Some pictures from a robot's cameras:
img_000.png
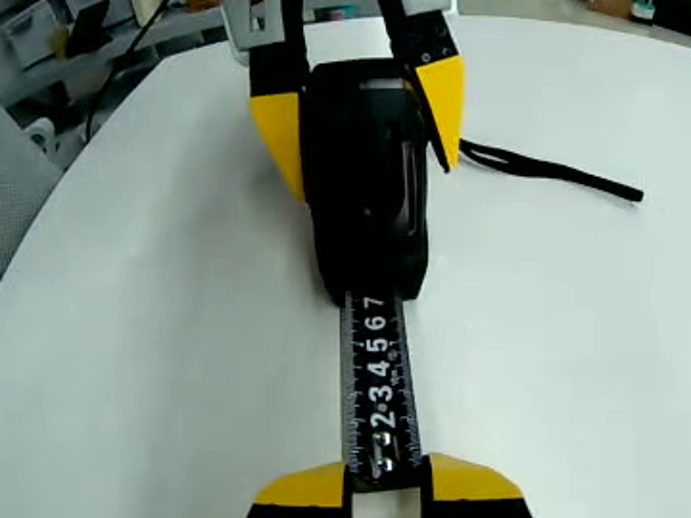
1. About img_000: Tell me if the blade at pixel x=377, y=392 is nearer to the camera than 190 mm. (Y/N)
Y
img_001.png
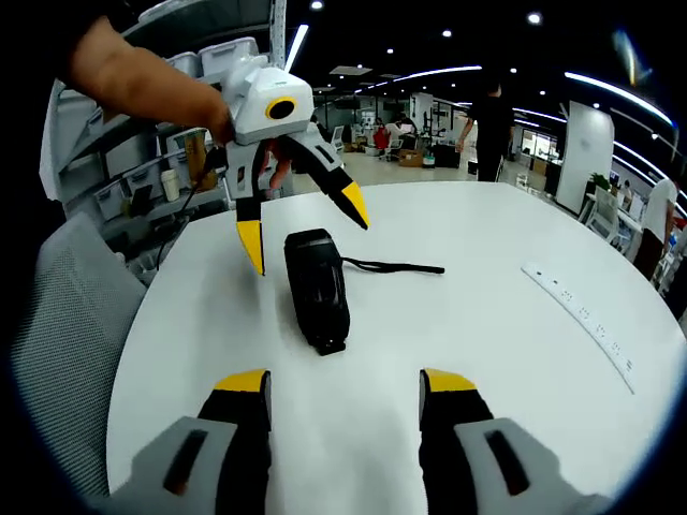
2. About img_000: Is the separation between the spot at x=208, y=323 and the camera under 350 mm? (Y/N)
Y
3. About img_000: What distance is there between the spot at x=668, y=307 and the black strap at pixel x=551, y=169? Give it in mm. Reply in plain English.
Looks like 104 mm.
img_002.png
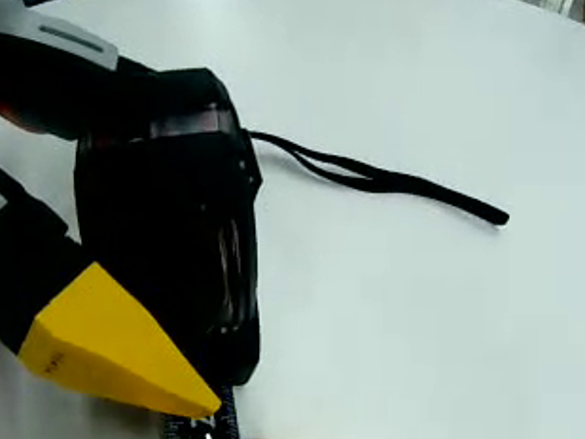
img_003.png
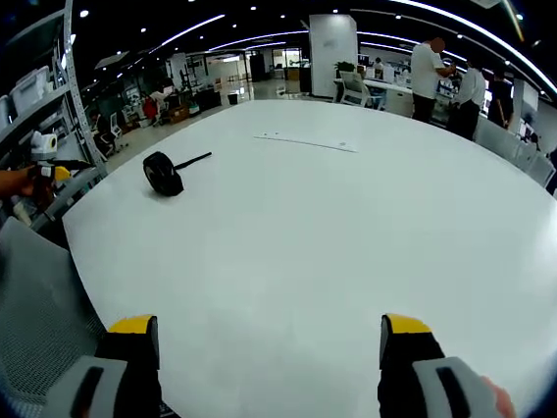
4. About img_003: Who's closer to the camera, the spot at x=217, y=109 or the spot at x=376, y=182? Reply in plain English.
The closer one is the spot at x=376, y=182.
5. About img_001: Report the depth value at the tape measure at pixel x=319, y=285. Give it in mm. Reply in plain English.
172 mm, roughly.
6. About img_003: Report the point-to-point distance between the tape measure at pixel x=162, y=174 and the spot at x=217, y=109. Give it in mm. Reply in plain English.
I'd say 4785 mm.
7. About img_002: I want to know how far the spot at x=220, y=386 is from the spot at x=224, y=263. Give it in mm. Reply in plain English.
About 49 mm.
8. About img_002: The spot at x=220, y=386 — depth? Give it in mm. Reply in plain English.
I'd say 116 mm.
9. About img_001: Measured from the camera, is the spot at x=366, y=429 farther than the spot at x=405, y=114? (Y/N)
N
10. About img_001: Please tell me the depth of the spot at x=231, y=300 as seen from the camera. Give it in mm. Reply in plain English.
Approximately 243 mm.
